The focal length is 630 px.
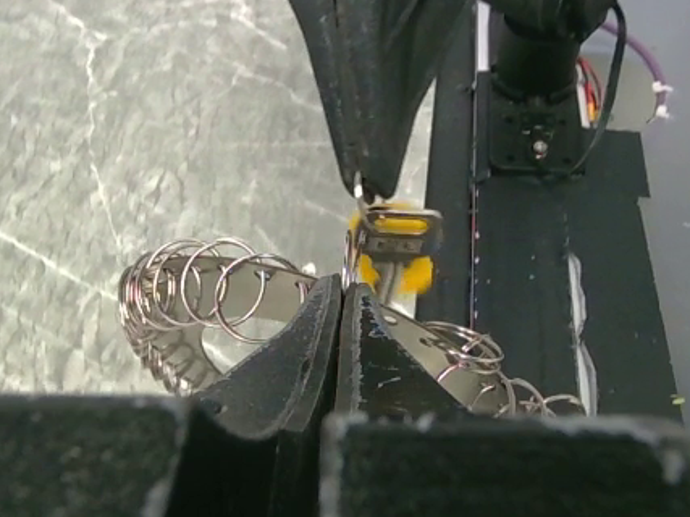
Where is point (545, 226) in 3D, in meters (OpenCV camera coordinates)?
(0.138, -0.022, 0.428)

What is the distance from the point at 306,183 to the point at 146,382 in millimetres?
179

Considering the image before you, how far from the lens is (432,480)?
32 mm

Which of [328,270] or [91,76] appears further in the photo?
[91,76]

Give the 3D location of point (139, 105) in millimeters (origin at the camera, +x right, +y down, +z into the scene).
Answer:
(-175, -131, 540)

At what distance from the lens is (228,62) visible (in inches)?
22.21

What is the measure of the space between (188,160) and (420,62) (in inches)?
13.86

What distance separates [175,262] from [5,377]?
0.958ft

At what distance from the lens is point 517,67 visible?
46.6cm

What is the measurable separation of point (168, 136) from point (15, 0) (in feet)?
0.964

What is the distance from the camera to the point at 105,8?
2.062ft

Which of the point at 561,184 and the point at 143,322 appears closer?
the point at 143,322

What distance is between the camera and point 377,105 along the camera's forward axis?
0.503 ft

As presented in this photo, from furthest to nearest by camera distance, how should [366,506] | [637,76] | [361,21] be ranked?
1. [637,76]
2. [361,21]
3. [366,506]

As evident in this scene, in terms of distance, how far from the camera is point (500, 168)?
1.485 feet

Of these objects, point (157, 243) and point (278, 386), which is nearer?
point (278, 386)

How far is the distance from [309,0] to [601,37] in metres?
0.475

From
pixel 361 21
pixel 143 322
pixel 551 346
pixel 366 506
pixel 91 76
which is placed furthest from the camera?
pixel 91 76

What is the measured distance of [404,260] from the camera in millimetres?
173

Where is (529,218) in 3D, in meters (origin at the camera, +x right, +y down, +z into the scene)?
(0.128, -0.028, 0.433)

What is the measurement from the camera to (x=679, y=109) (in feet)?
1.578

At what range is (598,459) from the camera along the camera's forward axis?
0.106 ft

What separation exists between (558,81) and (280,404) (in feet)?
1.484
